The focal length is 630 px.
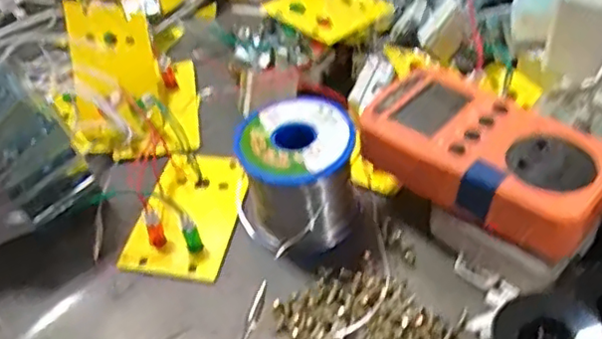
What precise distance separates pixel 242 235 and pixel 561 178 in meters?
0.18

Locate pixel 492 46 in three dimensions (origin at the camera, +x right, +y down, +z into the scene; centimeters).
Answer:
(13.6, -8.8, 44.8)

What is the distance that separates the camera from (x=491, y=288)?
0.33 m

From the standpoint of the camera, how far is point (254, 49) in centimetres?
46.9

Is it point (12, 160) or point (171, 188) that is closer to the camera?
point (12, 160)

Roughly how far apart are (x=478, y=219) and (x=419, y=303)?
5.3 centimetres

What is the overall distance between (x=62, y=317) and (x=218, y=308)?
0.08m

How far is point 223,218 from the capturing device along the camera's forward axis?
38.2 centimetres

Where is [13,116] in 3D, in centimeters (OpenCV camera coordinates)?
(-14.6, -2.7, 31.9)

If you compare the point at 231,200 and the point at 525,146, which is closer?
the point at 525,146

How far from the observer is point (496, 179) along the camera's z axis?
0.996 ft

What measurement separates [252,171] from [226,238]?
60 millimetres

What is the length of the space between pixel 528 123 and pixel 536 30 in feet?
0.46

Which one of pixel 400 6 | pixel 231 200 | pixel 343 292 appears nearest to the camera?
pixel 343 292

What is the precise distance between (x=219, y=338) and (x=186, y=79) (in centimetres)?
22.8

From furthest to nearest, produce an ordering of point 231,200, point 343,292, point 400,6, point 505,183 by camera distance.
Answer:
point 400,6 > point 231,200 > point 343,292 > point 505,183

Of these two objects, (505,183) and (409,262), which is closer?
(505,183)

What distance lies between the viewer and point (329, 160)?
12.83 inches

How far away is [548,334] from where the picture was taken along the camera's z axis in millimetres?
290

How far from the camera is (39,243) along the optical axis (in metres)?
0.38

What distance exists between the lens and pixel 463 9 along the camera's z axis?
42.6 centimetres

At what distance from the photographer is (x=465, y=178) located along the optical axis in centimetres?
30.9

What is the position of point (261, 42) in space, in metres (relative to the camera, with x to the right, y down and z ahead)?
(-0.030, -0.095, 0.467)
